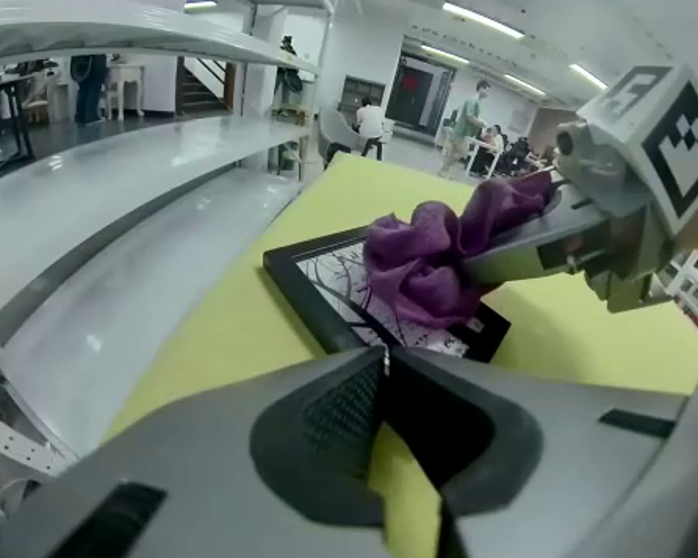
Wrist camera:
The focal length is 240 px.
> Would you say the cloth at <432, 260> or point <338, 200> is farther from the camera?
point <338, 200>
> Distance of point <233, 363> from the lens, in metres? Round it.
~0.13 metres
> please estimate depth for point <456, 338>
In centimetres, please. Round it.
~16 centimetres
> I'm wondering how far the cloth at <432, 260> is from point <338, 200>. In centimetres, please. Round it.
~19 centimetres
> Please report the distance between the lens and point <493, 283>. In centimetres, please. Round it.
~14 centimetres
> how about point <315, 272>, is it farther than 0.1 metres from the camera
yes
